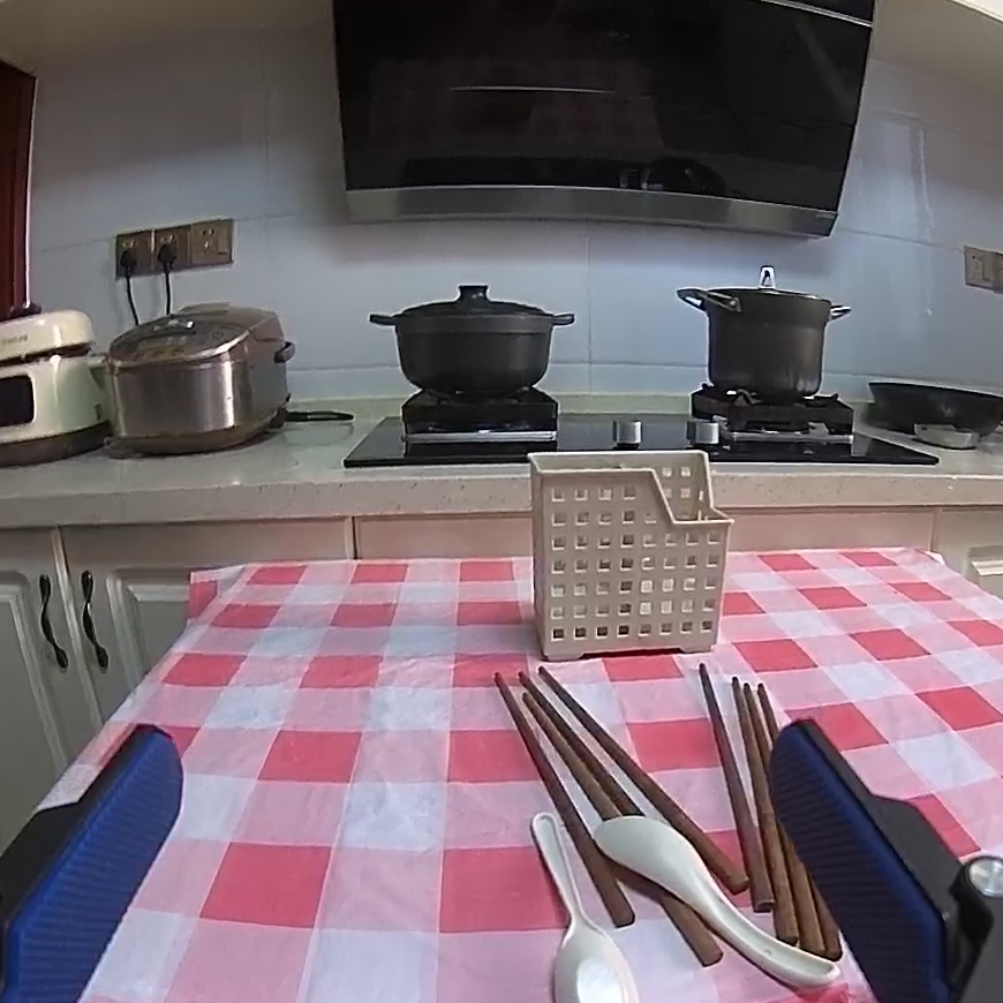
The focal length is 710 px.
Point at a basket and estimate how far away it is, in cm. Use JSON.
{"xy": [630, 545], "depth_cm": 51.2}
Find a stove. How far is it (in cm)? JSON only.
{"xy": [770, 431], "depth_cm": 97.7}
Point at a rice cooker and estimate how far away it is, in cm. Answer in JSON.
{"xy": [34, 389], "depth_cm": 93.0}
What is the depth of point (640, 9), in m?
0.88
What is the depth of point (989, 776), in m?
0.33
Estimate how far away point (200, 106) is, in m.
1.15
